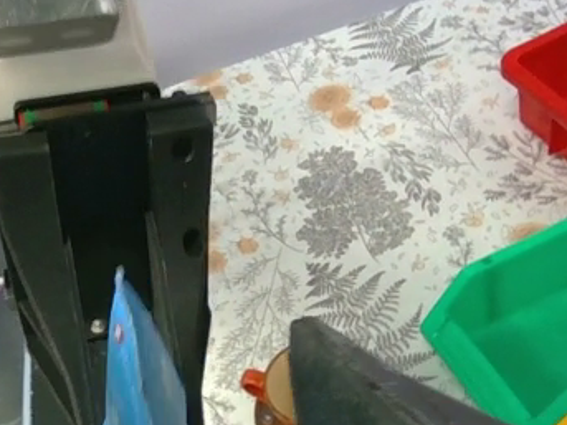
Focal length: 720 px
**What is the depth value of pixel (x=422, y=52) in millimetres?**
About 838 millimetres from the camera.

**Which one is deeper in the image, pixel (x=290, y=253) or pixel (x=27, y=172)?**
Looks like pixel (x=290, y=253).

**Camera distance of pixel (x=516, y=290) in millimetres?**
582 millimetres or so.

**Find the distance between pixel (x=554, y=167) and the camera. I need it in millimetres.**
Estimated at 696 millimetres.

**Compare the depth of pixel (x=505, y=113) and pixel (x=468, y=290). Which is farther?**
Pixel (x=505, y=113) is the farther one.

